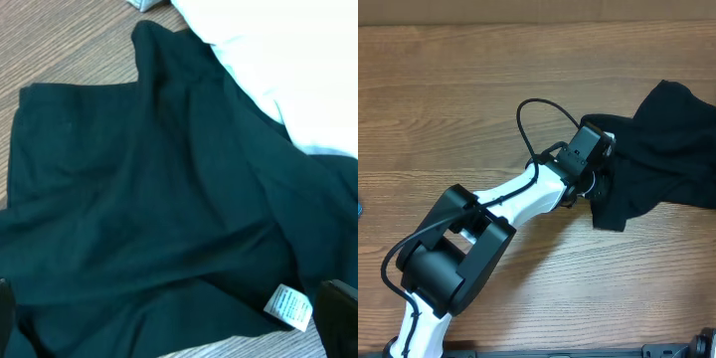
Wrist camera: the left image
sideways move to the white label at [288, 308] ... right by 9.7 cm
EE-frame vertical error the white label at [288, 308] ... down by 12.6 cm
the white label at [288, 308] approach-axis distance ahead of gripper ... 11.6 cm
